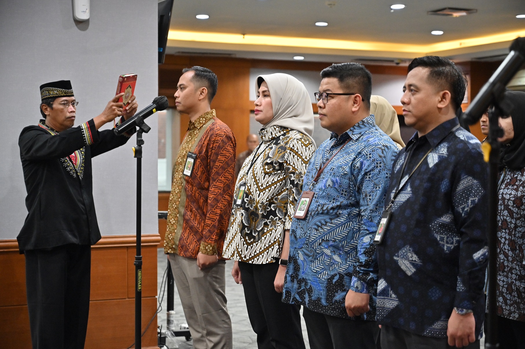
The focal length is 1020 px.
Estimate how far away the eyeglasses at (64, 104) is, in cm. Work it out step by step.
Edge pixels: (46, 104), (78, 103)
Real span: about 15.8 cm
Span in the image = sqrt((78 - 46)^2 + (104 - 103)^2) = 32 px
Depth = focal length * real span / span in the image = 1020 * 15.8 / 32 = 503.6 cm
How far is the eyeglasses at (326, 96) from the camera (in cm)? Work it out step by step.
Edge pixels: (314, 93), (354, 94)
Real span: about 14.8 cm
Span in the image = sqrt((354 - 314)^2 + (94 - 93)^2) = 40 px
Depth = focal length * real span / span in the image = 1020 * 14.8 / 40 = 377.4 cm
